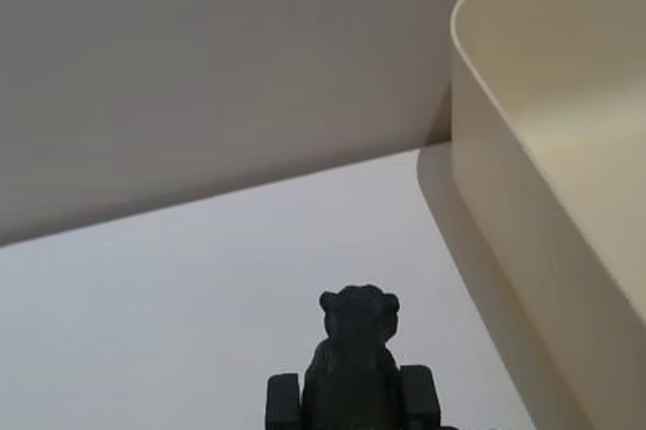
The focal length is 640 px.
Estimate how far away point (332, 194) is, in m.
0.313
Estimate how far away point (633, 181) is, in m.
0.290
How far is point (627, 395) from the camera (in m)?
0.188
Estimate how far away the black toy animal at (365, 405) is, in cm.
16.6
